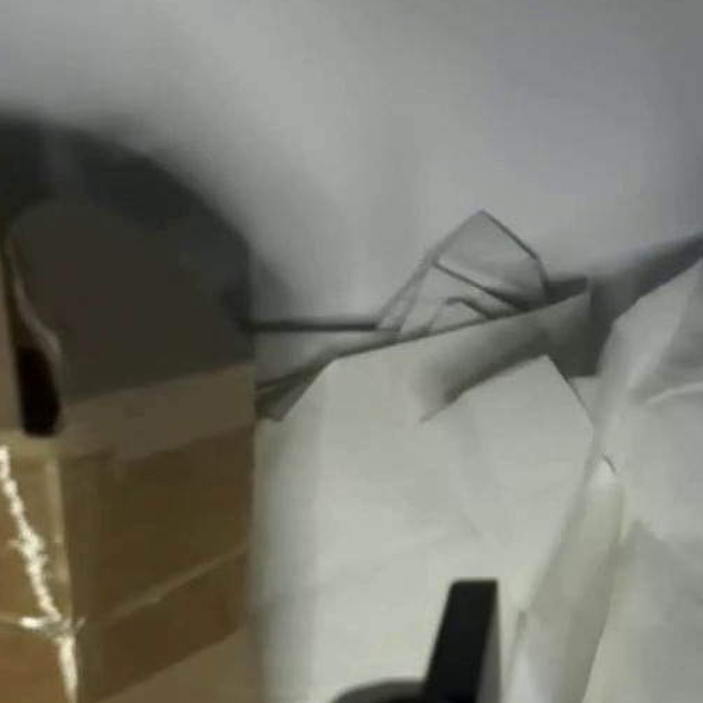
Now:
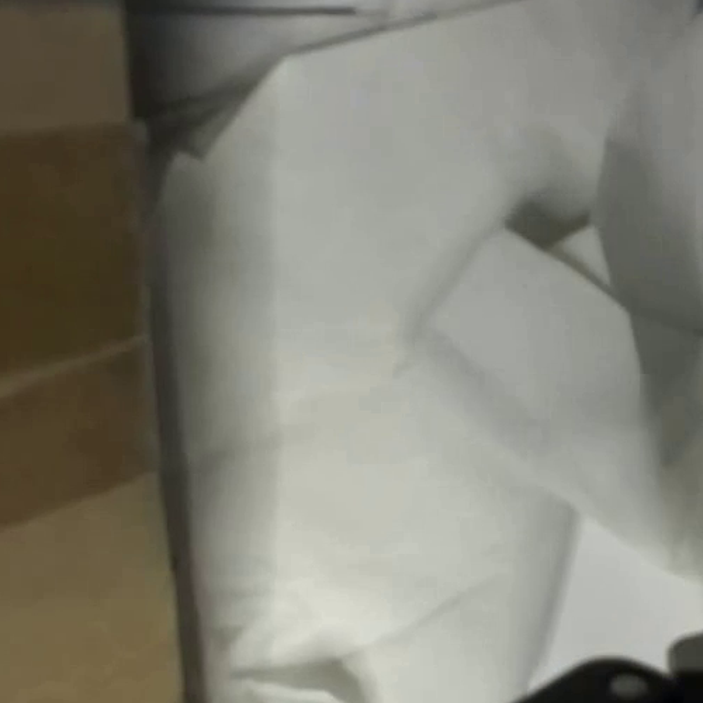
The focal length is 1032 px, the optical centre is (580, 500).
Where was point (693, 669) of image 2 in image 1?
on the gripper
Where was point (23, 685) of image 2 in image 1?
out of view
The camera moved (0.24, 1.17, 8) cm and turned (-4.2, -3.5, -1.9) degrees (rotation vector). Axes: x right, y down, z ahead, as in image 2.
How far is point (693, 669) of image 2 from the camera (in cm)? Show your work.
Same point in image 1: it moves with the camera, so can't triangulate
Estimated depth ≈ 13.4 cm
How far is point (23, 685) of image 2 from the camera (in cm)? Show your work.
Same point in image 1: out of view, so can't triangulate
Estimated depth ≈ 13.8 cm
